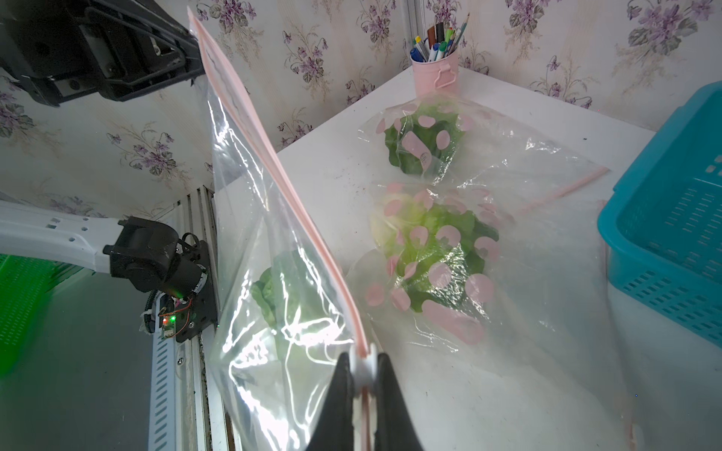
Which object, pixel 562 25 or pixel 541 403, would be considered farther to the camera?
pixel 562 25

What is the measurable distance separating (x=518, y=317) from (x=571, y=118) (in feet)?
1.234

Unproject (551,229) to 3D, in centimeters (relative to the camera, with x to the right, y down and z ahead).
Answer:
(26.0, 0.8, 35.0)

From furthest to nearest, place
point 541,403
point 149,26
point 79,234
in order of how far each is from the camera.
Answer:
point 79,234 > point 541,403 > point 149,26

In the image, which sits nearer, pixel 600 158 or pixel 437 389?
pixel 437 389

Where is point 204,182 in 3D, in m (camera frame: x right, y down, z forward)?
(-0.442, -0.106, 0.700)

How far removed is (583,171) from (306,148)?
56.1 cm

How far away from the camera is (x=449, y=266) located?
274 millimetres

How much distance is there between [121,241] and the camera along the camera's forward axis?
0.363 metres

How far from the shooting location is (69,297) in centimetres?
58.3

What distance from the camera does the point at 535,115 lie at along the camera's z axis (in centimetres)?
48.5

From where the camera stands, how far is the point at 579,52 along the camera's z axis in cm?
45.9

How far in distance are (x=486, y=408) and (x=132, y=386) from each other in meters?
0.517

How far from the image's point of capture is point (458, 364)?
0.295 m

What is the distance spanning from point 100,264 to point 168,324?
139 millimetres

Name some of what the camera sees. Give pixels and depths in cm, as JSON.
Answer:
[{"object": "pink pen cup", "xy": [434, 71], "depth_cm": 48.8}, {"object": "white slider", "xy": [365, 370], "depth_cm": 8.4}]

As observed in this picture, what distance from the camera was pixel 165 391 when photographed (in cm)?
38.0

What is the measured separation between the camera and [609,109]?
1.518ft
